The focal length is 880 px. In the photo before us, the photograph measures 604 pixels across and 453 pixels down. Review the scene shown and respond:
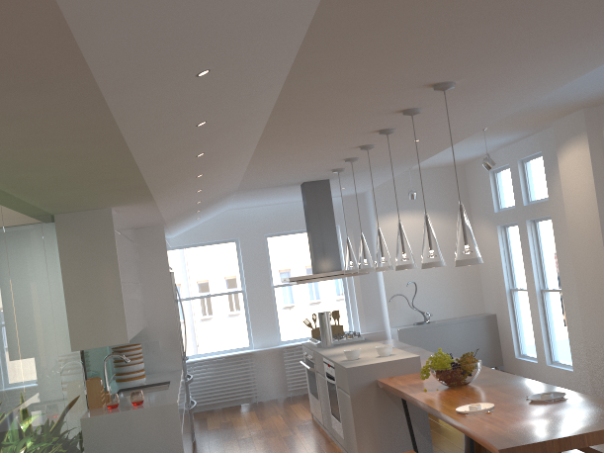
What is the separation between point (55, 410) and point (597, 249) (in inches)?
188

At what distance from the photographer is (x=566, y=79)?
504cm

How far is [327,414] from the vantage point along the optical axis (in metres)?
8.28

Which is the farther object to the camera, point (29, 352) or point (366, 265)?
point (366, 265)

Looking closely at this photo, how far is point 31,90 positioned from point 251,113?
2.04 m

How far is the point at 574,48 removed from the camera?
4216 millimetres

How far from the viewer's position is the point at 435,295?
11.3 meters

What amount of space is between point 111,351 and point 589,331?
4644mm

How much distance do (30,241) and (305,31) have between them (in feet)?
9.02

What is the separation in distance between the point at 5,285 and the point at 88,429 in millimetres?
2132

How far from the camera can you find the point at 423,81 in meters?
4.57

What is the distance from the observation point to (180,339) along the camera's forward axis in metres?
9.04

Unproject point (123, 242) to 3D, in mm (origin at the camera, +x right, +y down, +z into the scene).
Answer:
(-1409, 130, 7094)

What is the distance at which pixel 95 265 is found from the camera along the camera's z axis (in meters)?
6.41

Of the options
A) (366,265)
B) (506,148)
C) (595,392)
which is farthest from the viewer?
(506,148)

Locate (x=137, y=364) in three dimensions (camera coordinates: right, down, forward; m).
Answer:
(-1.48, 1.25, 8.09)

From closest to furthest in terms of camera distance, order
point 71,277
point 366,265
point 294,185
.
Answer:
1. point 71,277
2. point 366,265
3. point 294,185

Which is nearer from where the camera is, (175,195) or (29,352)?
(29,352)

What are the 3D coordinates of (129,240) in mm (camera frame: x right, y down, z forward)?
(-1500, 126, 7809)

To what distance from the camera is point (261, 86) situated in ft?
13.1

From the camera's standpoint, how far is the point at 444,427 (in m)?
8.03

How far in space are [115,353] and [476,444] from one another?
123 inches
